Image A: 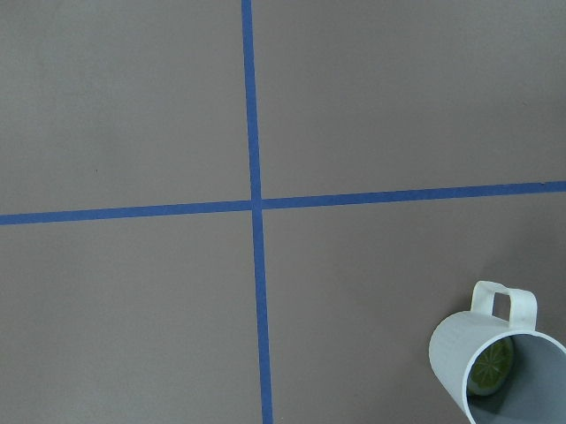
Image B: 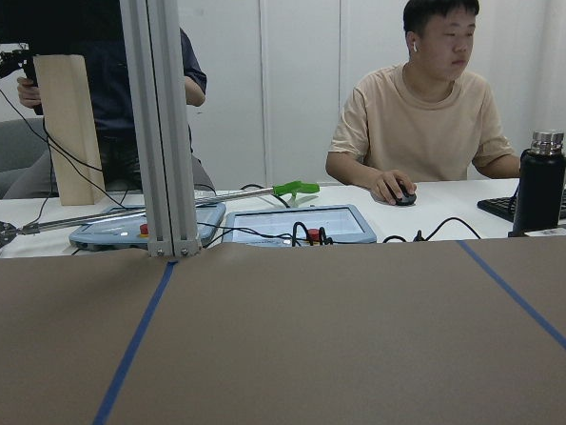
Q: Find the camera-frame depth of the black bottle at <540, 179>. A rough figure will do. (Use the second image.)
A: 76 cm
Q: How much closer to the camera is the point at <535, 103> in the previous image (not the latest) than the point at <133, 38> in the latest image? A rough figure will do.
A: 13 cm
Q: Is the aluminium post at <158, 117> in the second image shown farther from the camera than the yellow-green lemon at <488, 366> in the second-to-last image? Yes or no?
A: yes
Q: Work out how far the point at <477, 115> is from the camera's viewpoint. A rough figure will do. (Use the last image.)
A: 139 cm
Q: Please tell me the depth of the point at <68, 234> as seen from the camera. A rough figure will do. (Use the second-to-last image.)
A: 41 cm
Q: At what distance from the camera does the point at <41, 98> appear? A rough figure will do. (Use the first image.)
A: 42 cm
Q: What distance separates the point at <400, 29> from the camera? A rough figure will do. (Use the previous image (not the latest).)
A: 40 cm
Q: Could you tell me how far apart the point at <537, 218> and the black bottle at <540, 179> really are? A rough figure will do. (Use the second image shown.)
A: 7 cm
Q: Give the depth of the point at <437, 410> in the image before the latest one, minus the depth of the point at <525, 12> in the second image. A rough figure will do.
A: -176 cm
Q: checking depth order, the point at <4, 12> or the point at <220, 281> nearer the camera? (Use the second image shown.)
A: the point at <220, 281>
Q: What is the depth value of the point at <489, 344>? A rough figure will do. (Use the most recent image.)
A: 40 cm
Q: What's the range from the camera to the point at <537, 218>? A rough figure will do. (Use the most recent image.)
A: 78 cm
